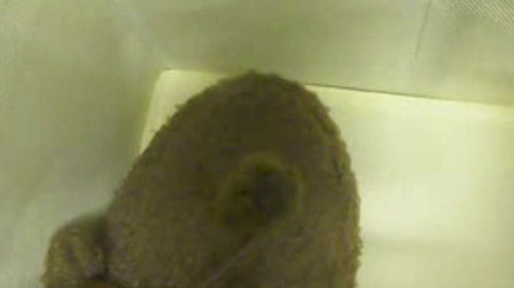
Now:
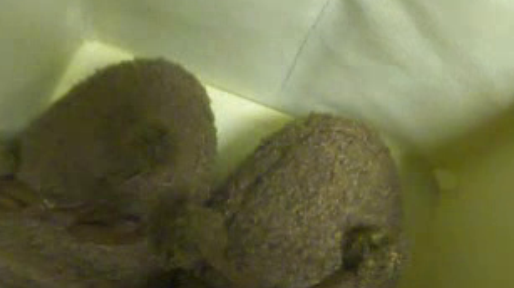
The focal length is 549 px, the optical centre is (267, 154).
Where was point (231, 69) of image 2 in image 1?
[344, 63]
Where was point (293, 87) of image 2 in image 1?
[427, 67]
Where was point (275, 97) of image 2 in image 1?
[407, 85]
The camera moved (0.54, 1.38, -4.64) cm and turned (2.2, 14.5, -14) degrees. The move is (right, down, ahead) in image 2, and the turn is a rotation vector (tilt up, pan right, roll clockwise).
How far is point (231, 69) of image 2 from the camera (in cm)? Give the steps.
Match in image 1: (344, 63)
Lens distortion: too large to triangulate
Depth by eye: about 22.1 cm
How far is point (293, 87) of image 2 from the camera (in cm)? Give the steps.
Match in image 1: (427, 67)
Lens distortion: too large to triangulate
Depth by eye: about 22.1 cm
